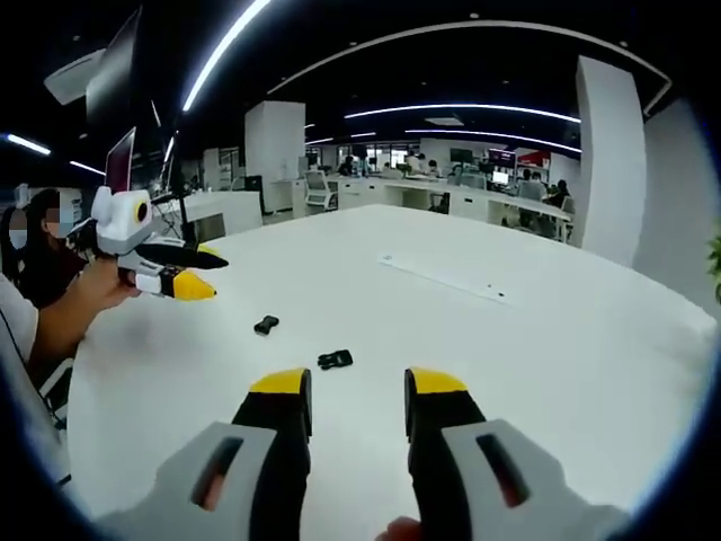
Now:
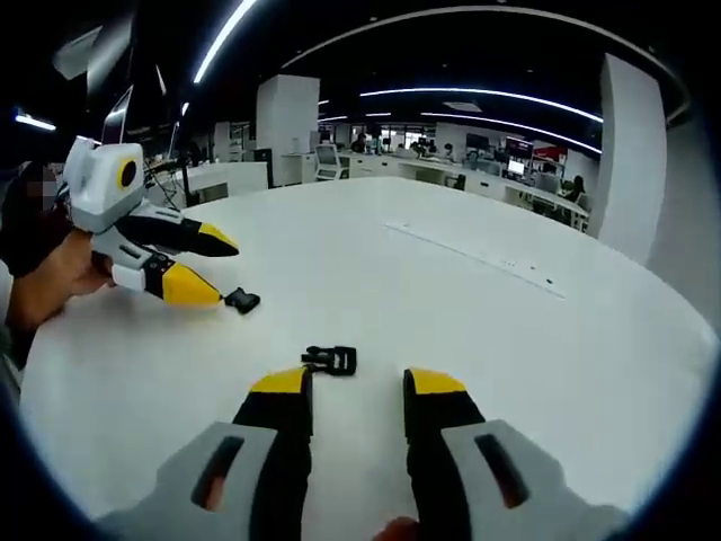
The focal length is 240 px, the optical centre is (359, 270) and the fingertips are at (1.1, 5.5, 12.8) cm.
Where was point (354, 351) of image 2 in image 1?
[350, 354]
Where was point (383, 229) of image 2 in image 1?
[371, 263]
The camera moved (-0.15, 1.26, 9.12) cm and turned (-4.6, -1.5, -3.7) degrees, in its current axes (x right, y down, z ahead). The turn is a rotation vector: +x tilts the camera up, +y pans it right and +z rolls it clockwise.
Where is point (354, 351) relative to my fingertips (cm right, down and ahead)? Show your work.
In image 1: (350, 354)
Lens distortion: small
Corrected for the turn = (350, 354) rotated by (4.6, 1.5, 3.7) degrees = (352, 332)
Parallax in y = 332 - 351 = -19 px
Pixels from centre = 332 - 270 = 62 px
Depth = (focal length * move down - pixels from centre * move ahead) / parallax = (240 * 1.26 - 62 * 9.12) / (-19) = (302.4 - 565.44) / (-19) = -263.04 / (-19) = 13.8 cm
Right of the camera = (x - centre x) * depth / focal length = (354 - 359) * 13.8 / 240 = -0.3 cm
Down from the camera = (y - centre y) * depth / focal length = (351 - 270) * 13.8 / 240 = 4.7 cm
Offset = (right, down, depth) - fingertips = (-0.3, 4.7, 13.8) - (1.1, 5.5, 12.8) = (-1.4, -0.8, 1.0) cm
Between the fingers? maybe
